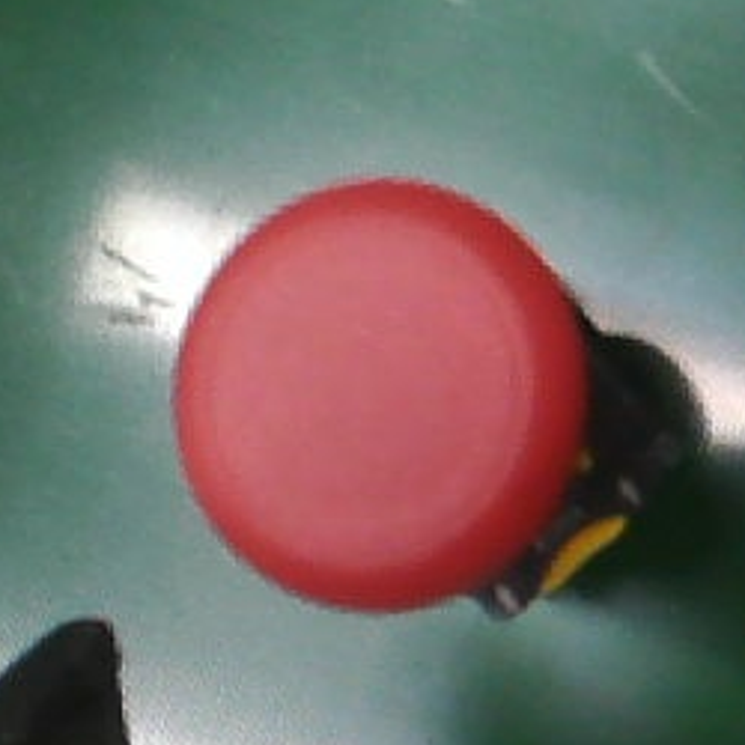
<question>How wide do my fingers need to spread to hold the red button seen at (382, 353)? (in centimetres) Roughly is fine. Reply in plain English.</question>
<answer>The red button seen at (382, 353): about 3 cm.</answer>
